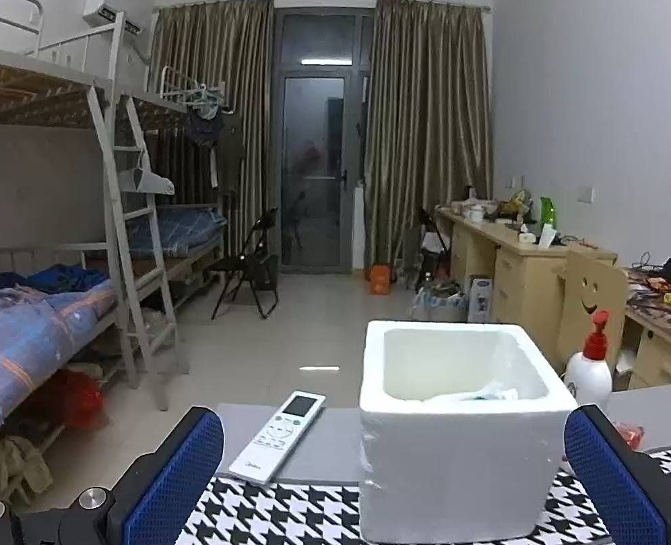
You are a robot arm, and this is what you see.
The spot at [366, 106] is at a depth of 3.72m.
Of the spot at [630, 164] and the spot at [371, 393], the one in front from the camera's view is the spot at [371, 393].
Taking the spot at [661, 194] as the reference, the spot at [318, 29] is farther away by 2.21m.
